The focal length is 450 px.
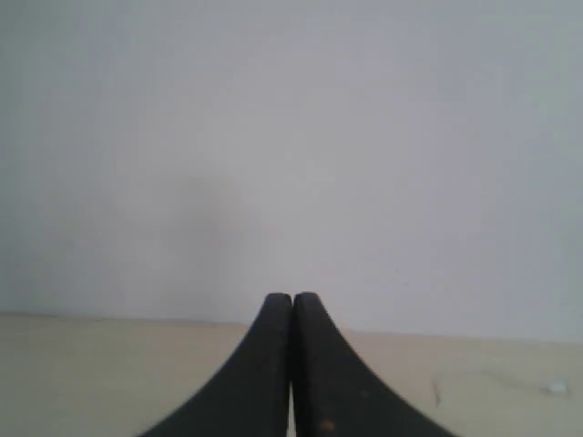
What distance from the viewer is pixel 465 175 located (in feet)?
2.08

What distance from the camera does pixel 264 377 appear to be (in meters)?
0.08

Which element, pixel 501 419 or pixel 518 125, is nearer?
pixel 501 419

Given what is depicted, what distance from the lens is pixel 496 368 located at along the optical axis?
0.61 m

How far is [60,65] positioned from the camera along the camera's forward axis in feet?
2.26

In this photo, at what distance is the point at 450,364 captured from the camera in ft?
2.03

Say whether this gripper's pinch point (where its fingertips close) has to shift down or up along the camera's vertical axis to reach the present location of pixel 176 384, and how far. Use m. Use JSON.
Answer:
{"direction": "down", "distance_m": 0.202}

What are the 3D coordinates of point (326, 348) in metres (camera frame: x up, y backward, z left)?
(-0.029, -0.087, -0.007)

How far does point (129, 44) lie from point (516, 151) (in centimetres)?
57.1

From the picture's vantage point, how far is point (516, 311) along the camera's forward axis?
0.66 meters

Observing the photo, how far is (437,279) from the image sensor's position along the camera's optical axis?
26.21 inches

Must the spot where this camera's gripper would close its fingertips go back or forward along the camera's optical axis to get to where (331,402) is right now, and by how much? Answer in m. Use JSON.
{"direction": "back", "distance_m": 0.051}

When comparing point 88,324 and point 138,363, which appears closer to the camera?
point 138,363

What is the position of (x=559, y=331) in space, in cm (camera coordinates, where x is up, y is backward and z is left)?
(-18.9, -65.4, -38.9)

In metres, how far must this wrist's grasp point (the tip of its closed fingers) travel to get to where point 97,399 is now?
0.53

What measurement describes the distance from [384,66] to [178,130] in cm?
31.7

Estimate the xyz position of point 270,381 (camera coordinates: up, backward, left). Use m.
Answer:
(-0.030, -0.076, 0.003)

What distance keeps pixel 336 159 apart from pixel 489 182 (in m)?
0.21

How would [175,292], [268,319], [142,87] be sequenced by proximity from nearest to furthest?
[268,319] < [142,87] < [175,292]

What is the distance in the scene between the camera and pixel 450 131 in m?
0.62

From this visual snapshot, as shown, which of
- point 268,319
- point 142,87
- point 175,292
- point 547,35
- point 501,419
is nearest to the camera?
point 268,319

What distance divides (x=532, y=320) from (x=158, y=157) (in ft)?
1.99

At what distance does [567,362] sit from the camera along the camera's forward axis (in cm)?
62.4

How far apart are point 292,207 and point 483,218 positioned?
27.3cm

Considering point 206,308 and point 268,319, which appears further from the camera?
point 206,308

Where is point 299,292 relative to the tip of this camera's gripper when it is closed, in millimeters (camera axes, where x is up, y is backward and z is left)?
(-112, -581, -15)

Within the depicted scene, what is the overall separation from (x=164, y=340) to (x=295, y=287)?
0.21m
